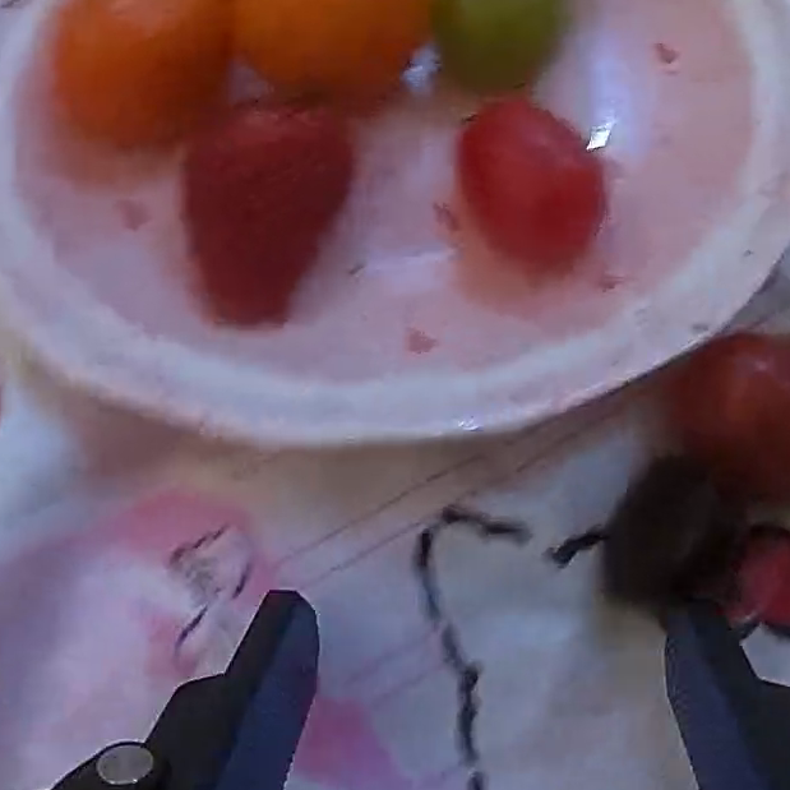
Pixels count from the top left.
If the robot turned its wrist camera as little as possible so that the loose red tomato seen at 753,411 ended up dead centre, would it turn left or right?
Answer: Right
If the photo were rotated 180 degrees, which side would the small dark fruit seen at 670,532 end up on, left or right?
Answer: Left
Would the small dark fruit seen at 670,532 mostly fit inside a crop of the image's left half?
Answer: No
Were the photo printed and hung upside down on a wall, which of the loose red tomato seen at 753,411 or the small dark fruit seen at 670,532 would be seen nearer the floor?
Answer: The loose red tomato
